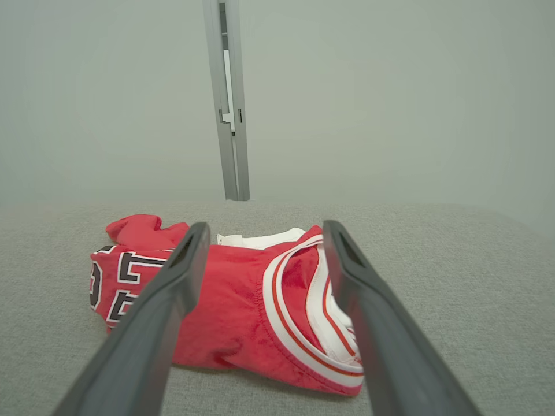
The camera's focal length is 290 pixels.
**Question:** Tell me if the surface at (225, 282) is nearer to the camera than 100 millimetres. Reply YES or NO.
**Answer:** NO

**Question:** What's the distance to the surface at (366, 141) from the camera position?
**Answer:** 768 millimetres

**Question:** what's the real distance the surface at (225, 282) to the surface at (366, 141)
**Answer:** 648 millimetres

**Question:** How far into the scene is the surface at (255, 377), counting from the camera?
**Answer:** 225 millimetres

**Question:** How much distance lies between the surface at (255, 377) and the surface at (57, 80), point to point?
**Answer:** 931 millimetres

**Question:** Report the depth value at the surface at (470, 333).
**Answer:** 263 millimetres

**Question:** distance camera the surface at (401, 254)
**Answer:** 368 millimetres

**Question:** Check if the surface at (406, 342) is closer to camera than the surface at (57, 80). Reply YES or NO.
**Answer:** YES

